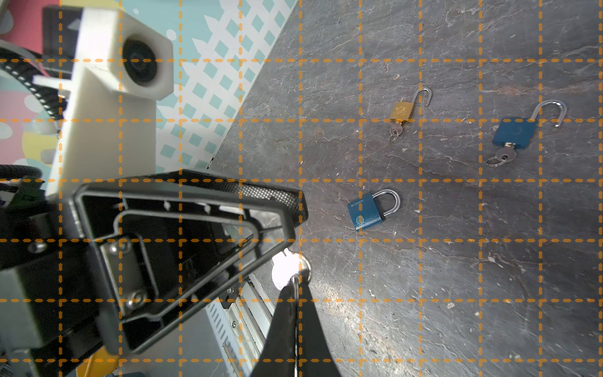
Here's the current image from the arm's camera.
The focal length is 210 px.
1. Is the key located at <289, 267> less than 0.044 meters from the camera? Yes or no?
no
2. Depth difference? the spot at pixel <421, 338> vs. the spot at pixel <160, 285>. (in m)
0.117 meters
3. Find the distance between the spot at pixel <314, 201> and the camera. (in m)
0.334 meters
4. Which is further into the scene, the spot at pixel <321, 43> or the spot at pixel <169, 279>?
the spot at pixel <321, 43>
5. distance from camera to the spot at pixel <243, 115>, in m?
0.561 meters
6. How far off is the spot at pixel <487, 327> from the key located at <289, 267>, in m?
0.205 meters
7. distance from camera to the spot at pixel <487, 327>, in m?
0.182 meters
